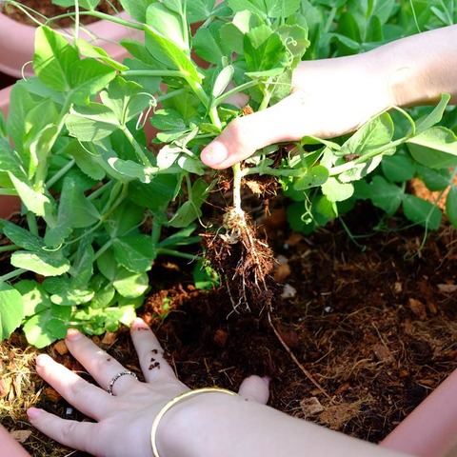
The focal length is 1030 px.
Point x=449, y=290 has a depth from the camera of 80.9 centimetres.
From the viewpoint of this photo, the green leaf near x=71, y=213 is 69.2 centimetres away.
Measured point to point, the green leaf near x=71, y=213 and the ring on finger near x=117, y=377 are 12.1 centimetres apart.
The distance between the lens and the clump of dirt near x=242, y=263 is 67.2 centimetres.
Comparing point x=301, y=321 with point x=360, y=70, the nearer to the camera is point x=360, y=70.
